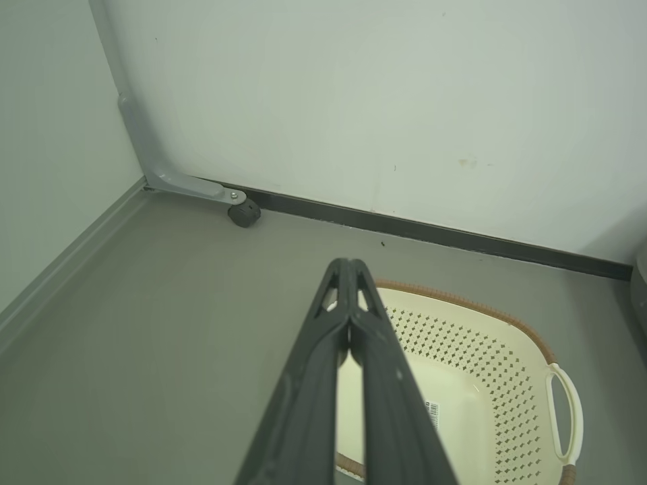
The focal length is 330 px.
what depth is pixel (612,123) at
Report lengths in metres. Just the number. 0.488
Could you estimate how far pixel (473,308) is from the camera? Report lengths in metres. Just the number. 0.437
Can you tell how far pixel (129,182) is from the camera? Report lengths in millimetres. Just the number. 652
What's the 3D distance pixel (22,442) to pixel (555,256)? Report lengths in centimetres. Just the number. 97.7
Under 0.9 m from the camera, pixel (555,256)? yep
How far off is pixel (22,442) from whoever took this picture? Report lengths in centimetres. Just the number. 41.2
